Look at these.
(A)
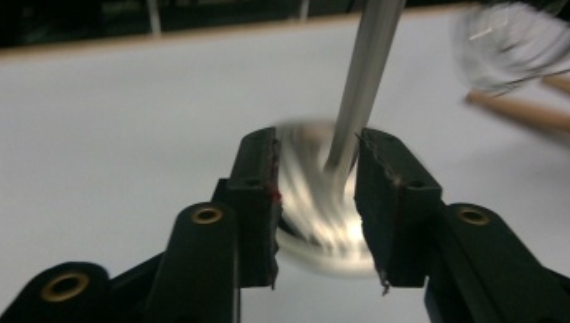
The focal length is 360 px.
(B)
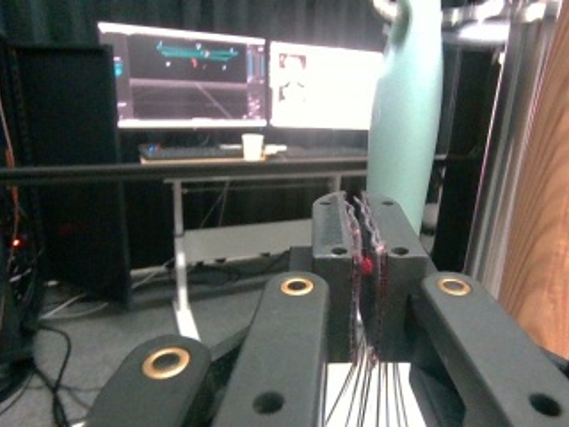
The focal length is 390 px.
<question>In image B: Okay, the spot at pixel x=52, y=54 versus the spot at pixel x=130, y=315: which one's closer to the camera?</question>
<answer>spot at pixel x=52, y=54</answer>
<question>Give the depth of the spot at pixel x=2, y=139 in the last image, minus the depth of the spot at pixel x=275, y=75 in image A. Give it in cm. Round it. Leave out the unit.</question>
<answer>119</answer>
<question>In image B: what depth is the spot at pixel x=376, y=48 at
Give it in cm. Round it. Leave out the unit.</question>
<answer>212</answer>
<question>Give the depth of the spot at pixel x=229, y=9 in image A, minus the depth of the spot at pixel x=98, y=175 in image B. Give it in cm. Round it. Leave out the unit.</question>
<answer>103</answer>
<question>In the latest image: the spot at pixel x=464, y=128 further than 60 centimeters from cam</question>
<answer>Yes</answer>
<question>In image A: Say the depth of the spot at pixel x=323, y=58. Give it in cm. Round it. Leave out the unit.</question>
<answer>40</answer>
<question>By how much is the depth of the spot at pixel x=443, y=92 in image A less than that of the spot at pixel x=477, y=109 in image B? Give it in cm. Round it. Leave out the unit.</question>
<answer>104</answer>
